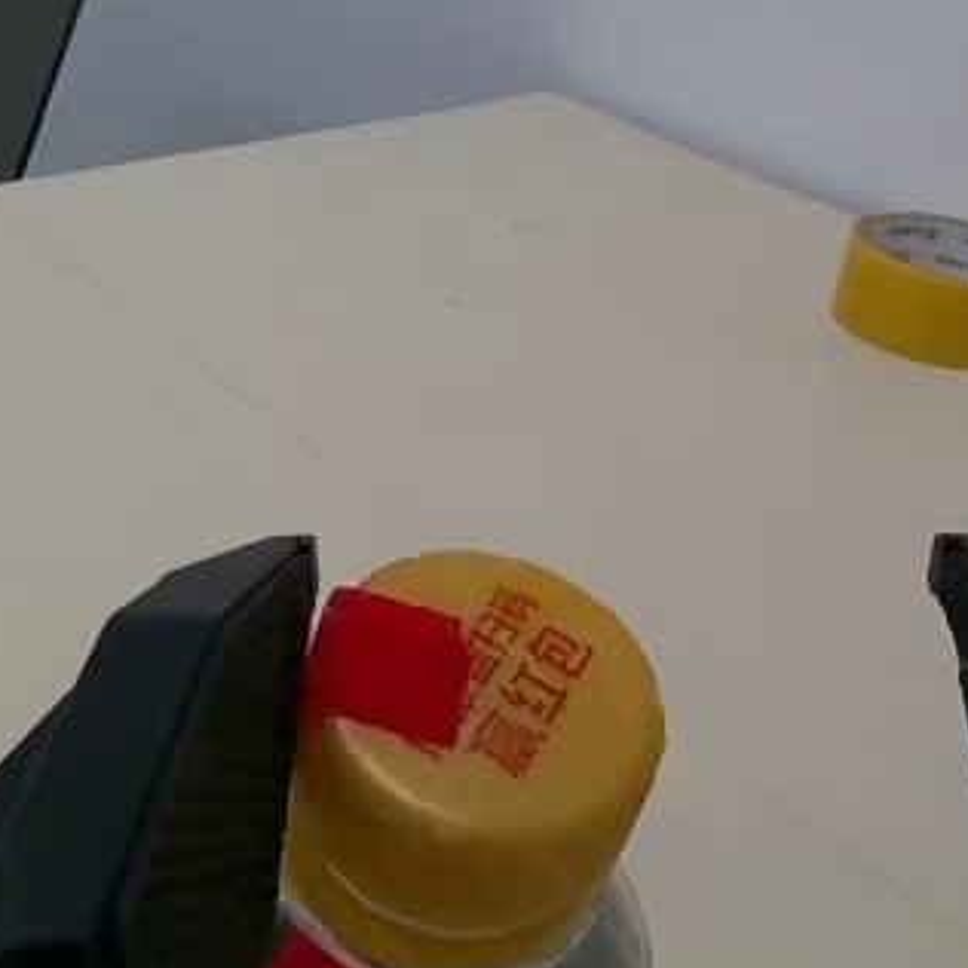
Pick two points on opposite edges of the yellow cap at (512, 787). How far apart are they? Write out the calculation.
Real size ≈ 2.5 cm
Edge pixels: (341, 720), (626, 832)
Apparent size = √((626 − 341)² + (832 − 720)²) = 306 px
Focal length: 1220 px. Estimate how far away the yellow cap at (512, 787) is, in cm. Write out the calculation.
Depth = focal length × real size / apparent size = 1220 × 2.5 / 306 = 10.0 cm
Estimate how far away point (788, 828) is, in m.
0.30
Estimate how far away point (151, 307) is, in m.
0.52
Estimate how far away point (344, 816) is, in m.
0.09
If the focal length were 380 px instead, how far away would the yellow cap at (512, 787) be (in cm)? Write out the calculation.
Depth = focal length × real size / apparent size = 380 × 2.5 / 306 = 3.1 cm
